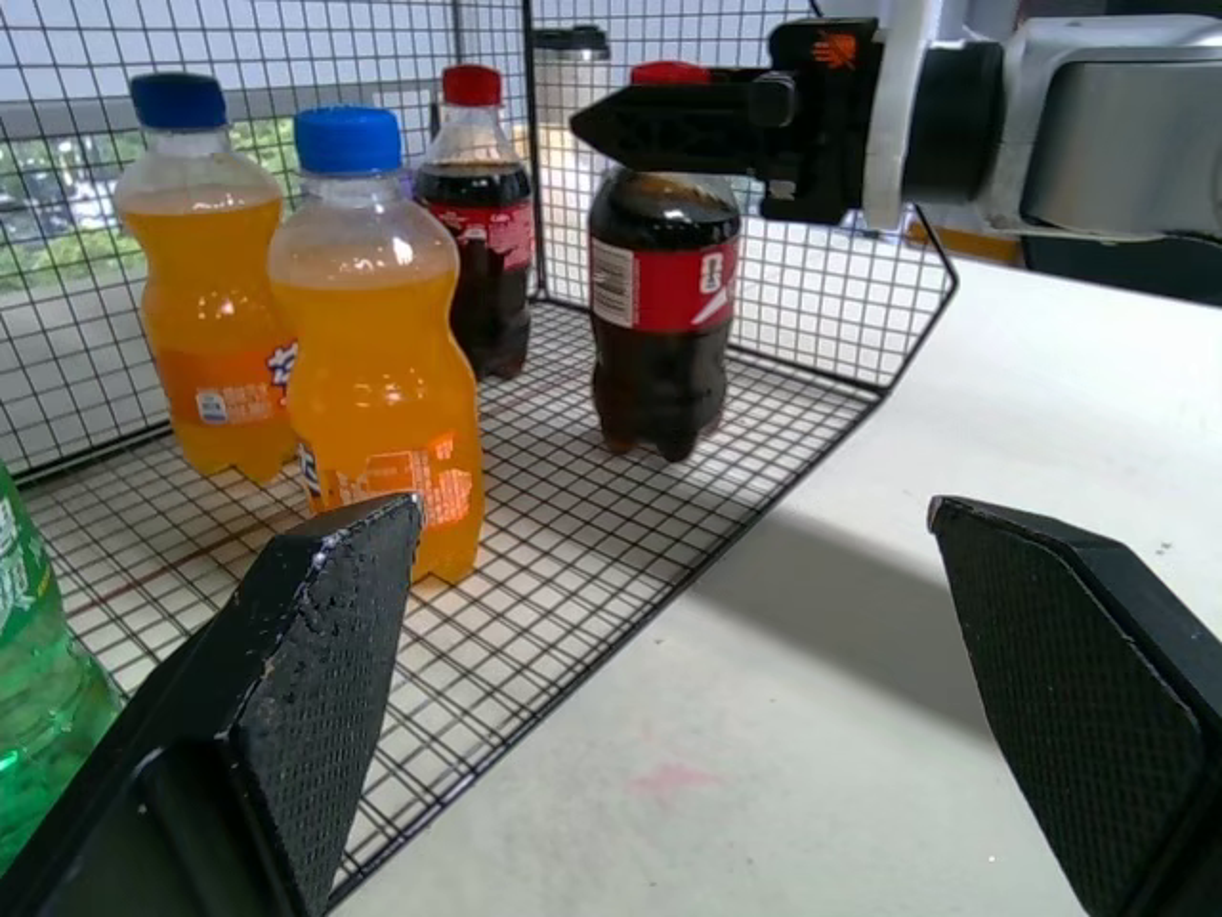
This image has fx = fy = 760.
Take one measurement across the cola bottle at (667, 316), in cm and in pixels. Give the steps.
Real size ≈ 5.6 cm
Edges: (590, 310), (729, 322)
Size in pixels = √((729 − 590)² + (322 − 310)²) = 140 px
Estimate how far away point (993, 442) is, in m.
0.374
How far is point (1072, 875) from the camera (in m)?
0.073
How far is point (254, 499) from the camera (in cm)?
32.4
